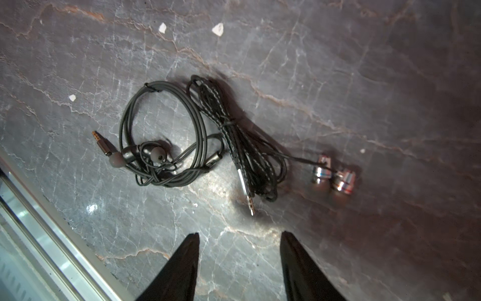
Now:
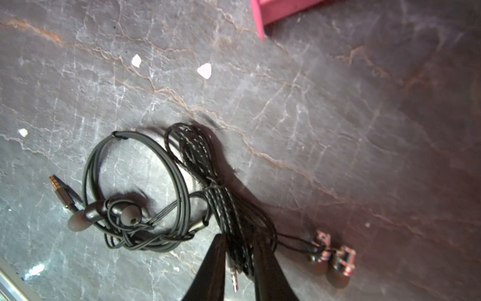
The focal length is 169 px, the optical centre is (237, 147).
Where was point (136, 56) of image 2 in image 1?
[162, 24]
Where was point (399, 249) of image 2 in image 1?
[393, 171]
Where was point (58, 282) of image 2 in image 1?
[97, 224]
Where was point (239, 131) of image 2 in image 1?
[247, 78]
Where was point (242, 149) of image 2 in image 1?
[250, 93]
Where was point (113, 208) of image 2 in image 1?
[144, 149]
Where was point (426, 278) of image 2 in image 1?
[419, 196]
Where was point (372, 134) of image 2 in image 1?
[363, 68]
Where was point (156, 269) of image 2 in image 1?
[178, 206]
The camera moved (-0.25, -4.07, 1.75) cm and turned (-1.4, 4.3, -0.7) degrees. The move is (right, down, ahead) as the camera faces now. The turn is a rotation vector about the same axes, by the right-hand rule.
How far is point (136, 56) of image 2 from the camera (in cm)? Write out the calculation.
Same point in image 1: (162, 24)
Lens distortion: small, but non-square pixels can throw off triangulation
Depth ~ 11.2 cm
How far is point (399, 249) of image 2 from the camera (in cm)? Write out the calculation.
Same point in image 1: (393, 171)
Lens distortion: small, but non-square pixels can throw off triangulation
Depth ~ 9.4 cm
